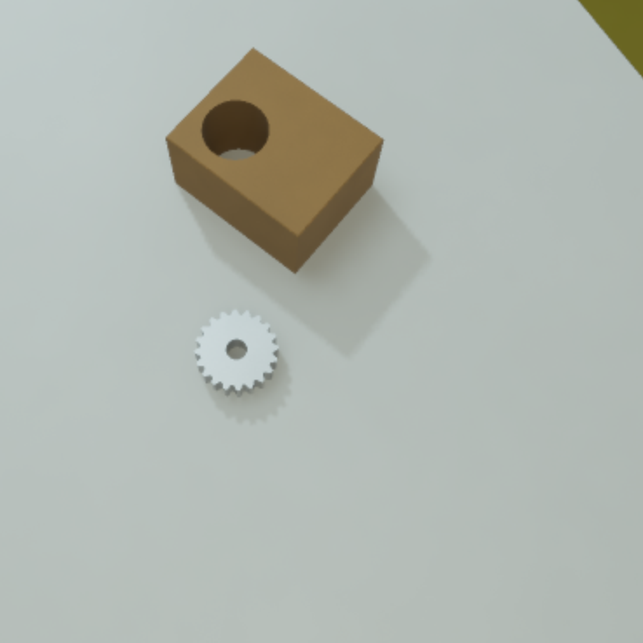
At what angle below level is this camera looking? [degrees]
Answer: 72°.
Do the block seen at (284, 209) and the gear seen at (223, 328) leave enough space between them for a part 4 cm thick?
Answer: No.
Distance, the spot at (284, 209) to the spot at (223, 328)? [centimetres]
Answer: 5 cm.
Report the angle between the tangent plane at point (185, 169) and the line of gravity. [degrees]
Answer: 0°.
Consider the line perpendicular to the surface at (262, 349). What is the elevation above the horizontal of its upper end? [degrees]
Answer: 89°.
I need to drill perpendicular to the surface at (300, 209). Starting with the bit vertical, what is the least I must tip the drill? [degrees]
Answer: 0°.
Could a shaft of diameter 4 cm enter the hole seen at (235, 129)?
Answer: No.
